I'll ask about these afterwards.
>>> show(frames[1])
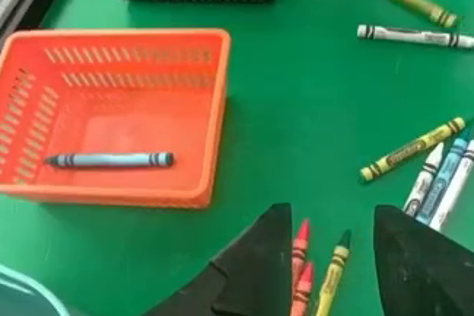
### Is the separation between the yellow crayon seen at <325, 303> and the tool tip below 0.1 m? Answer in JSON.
{"estimate": false}

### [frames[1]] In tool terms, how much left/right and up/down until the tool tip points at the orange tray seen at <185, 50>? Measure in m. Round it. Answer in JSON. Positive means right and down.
{"right_m": -0.08, "down_m": -0.01}

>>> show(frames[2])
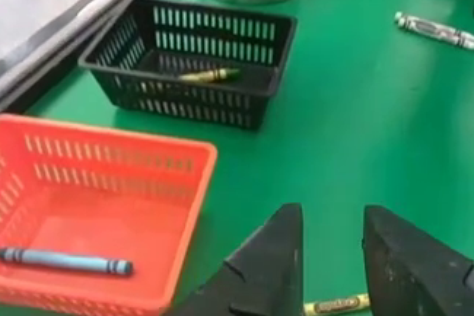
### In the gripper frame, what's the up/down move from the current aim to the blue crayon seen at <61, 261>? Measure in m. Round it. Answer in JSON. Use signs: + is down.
{"down_m": 0.11}

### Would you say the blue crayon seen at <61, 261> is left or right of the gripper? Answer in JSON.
{"estimate": "left"}

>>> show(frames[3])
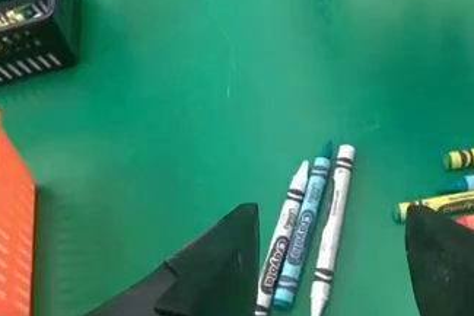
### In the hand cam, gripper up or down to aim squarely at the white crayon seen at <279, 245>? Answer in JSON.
{"estimate": "down"}

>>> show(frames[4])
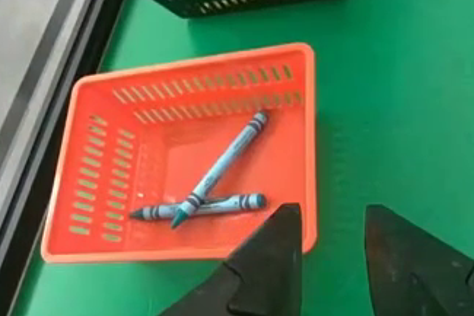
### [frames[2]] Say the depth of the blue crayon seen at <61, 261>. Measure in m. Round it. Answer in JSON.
{"estimate_m": 0.29}

